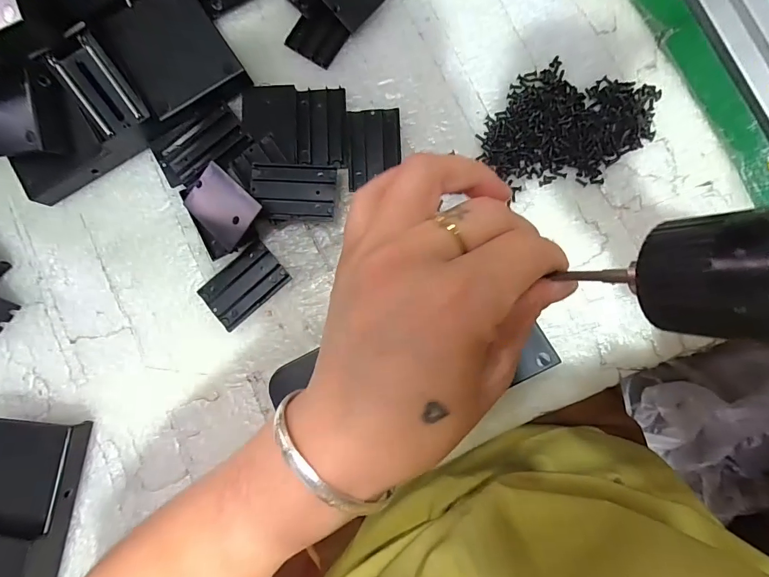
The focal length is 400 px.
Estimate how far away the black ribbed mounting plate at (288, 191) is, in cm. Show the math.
Edges: (250, 191), (337, 194)
Physical size ≈ 5.7 cm
Size in the image = √((337 - 250)² + (194 - 191)²) = 87 px
Depth = focal length × physical size / size in the image = 400 × 5.7 / 87 = 26.2 cm
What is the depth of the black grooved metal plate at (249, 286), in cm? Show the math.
Edges: (211, 312), (275, 257)
Physical size ≈ 5.6 cm
Size in the image = √((275 - 211)² + (312 - 257)²) = 84 px
Depth = focal length × physical size / size in the image = 400 × 5.6 / 84 = 26.7 cm
